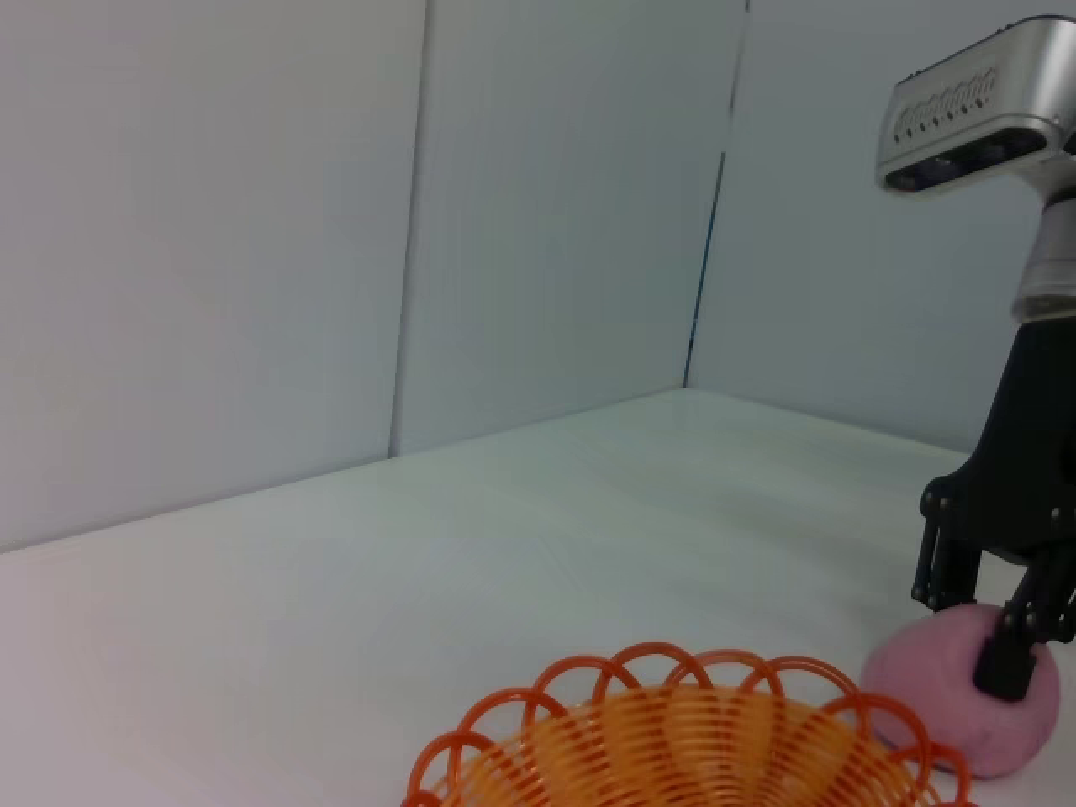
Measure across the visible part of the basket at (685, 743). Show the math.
Physical span ~ 13.3 cm
Opposite edges: (459, 724), (922, 724)
Span in pixels = 922 - 459 = 463 px
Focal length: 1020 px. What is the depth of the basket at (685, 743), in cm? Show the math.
Depth = focal length * physical span / span in pixels = 1020 * 13.3 / 463 = 29.3 cm
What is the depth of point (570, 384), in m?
0.746
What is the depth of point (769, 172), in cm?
80.8
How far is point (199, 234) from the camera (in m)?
0.475
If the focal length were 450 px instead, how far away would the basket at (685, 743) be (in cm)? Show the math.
Depth = focal length * physical span / span in pixels = 450 * 13.3 / 463 = 12.9 cm
